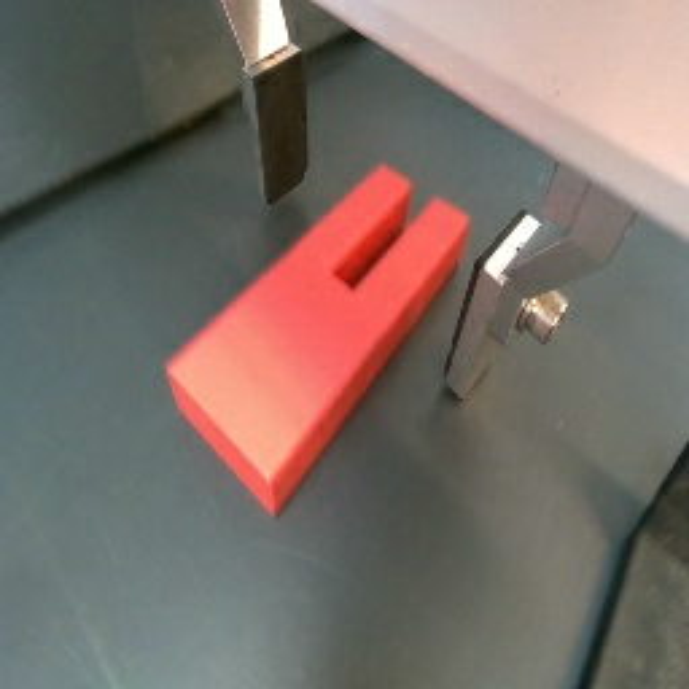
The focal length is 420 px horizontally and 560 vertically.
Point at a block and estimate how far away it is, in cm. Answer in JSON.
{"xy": [270, 380], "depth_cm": 11.2}
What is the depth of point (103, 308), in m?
0.144
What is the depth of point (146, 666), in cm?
9.2
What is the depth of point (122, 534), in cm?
10.6
